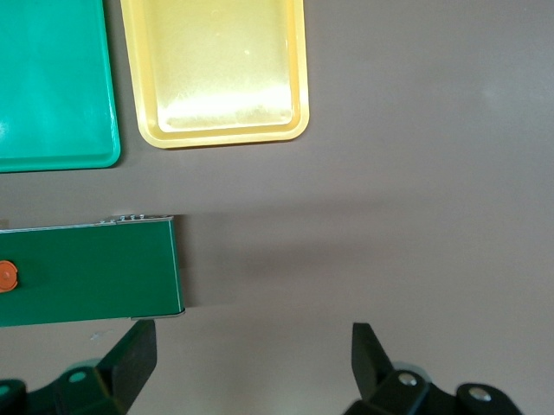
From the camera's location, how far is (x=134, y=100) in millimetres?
512

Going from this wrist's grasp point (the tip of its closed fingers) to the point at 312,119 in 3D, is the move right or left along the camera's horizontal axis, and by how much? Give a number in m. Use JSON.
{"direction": "right", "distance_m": 0.064}

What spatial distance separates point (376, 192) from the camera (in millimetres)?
575

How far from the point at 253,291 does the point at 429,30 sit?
52.5 centimetres

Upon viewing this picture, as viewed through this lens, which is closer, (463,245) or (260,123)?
(260,123)

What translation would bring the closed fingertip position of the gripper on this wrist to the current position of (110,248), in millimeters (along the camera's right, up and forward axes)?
(-244, 0, 338)

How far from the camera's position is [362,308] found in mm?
610

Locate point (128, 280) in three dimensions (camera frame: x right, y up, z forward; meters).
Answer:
(-0.232, -0.110, 0.513)

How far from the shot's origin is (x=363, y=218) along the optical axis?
582 mm

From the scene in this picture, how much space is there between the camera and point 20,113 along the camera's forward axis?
525 mm

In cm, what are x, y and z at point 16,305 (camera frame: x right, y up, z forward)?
(-40.1, -14.8, 50.7)

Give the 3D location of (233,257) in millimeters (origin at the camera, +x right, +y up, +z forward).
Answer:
(-80, -84, 582)

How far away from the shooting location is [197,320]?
59.9cm

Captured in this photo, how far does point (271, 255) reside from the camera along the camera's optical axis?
58.5 centimetres

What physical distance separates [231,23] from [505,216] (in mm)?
571

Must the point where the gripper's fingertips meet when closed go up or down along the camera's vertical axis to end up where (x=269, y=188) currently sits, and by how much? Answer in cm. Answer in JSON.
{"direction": "up", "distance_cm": 9.3}

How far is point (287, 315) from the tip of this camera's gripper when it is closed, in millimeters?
462

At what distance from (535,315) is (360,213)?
399 millimetres

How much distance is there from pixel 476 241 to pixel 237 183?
438mm

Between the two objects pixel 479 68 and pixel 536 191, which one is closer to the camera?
pixel 479 68

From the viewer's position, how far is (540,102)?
1.840ft

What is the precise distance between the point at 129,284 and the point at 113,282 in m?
0.02

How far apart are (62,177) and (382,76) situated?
548mm

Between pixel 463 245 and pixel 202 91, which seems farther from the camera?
pixel 463 245

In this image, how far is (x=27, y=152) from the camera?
1.756ft
